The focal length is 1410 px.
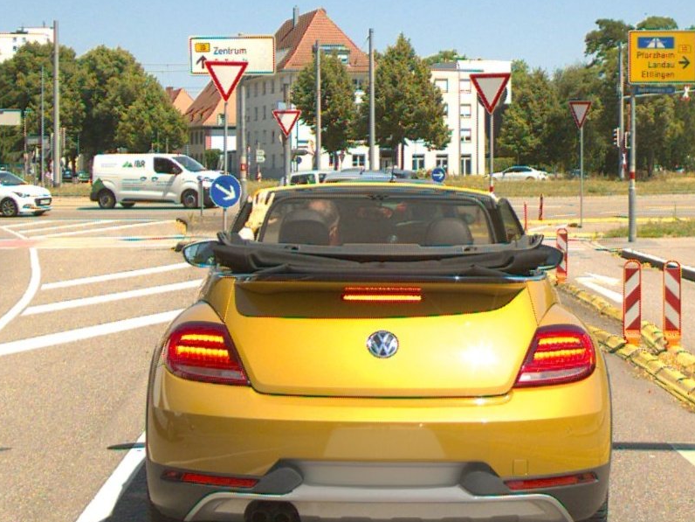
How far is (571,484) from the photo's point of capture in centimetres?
497

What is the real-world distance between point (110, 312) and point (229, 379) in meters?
10.4

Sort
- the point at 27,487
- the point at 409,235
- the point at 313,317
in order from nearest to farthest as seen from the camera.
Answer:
the point at 313,317 → the point at 409,235 → the point at 27,487

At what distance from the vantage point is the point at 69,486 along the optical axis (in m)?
6.91

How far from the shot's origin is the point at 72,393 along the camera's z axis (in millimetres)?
9942

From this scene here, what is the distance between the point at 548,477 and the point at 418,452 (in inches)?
18.3

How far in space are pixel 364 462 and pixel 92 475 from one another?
2.84m

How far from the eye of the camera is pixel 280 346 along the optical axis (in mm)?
5014

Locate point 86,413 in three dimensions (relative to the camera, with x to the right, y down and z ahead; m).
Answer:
(-1.65, 0.91, 9.07)

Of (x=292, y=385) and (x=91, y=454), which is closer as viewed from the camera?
(x=292, y=385)

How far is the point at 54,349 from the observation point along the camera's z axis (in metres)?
12.5

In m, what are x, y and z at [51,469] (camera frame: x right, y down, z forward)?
(-1.52, 1.02, 7.39)

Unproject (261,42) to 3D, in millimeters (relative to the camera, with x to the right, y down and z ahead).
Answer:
(-1845, -4475, 30239)

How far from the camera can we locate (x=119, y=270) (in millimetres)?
21927

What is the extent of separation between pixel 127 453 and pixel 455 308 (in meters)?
3.12

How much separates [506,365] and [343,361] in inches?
23.0

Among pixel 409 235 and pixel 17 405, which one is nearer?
pixel 409 235

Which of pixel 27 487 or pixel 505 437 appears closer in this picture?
pixel 505 437

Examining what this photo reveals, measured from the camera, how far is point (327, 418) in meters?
4.83

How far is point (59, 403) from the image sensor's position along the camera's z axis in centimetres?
947

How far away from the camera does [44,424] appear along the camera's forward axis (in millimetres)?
8646

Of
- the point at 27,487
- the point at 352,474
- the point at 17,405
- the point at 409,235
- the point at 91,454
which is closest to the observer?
the point at 352,474

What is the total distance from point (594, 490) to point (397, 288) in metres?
0.97
